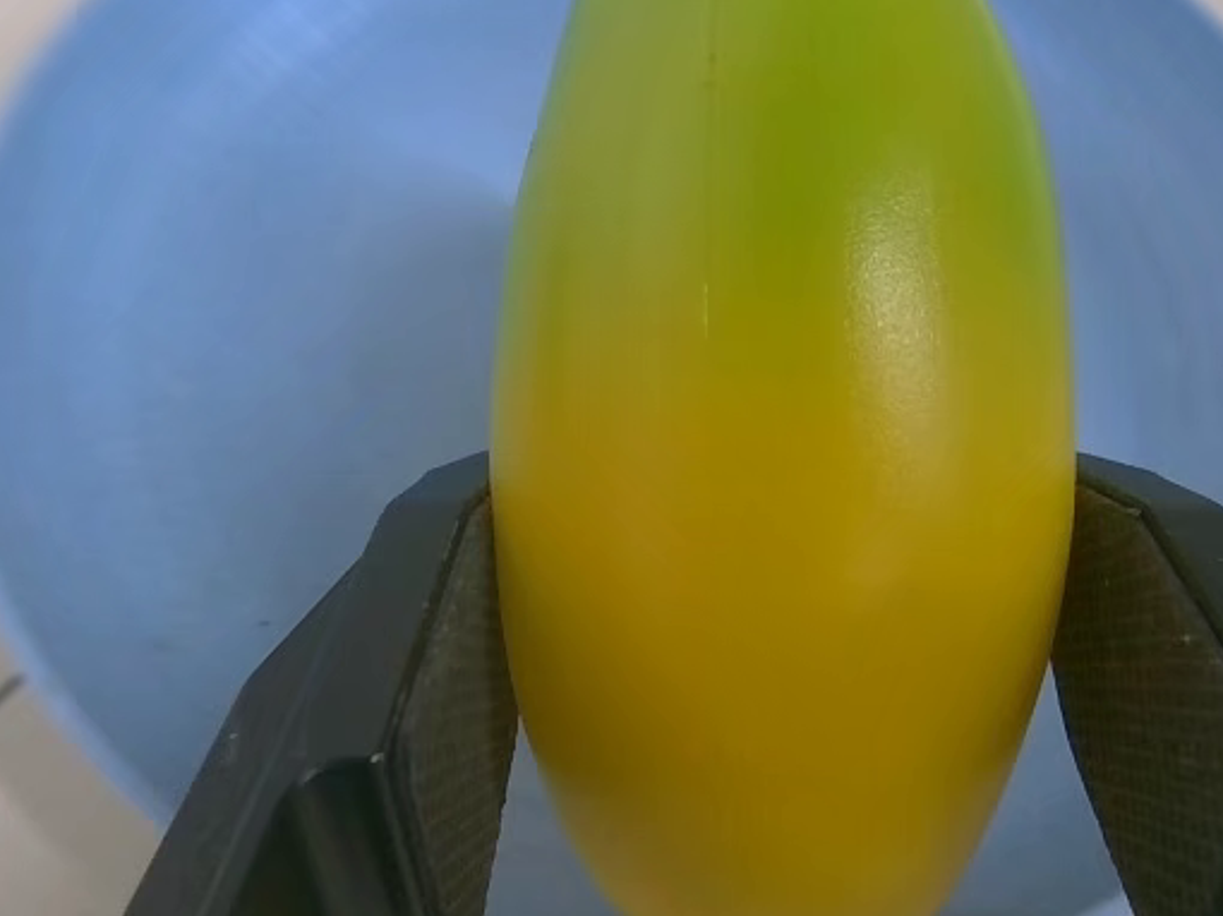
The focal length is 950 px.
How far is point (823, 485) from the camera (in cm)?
6.7
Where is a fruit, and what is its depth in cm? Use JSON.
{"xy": [782, 423], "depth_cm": 6.7}
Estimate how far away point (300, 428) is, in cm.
13.3
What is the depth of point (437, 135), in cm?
15.9
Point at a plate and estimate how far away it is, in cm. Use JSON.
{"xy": [224, 284], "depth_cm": 14.2}
